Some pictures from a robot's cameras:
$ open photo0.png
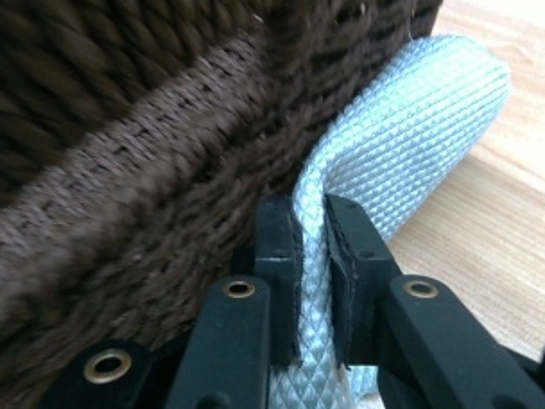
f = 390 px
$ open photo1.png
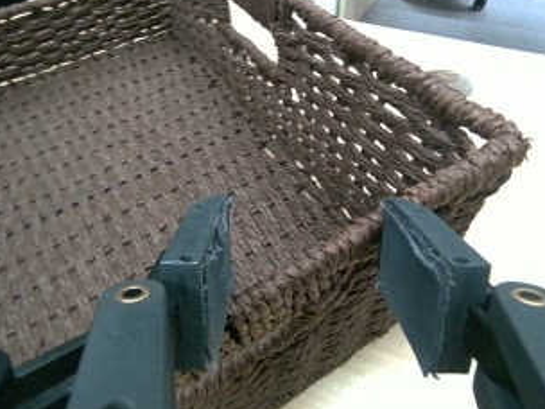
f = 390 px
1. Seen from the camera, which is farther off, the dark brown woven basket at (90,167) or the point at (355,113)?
The dark brown woven basket at (90,167).
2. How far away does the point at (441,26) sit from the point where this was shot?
1.580 metres.
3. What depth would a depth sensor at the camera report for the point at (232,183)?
0.277 metres.
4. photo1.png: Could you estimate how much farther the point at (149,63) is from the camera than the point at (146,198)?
0.104 metres.
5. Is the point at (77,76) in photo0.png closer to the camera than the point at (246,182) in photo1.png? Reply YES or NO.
YES.
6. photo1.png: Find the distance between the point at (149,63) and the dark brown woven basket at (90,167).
0.137 metres.
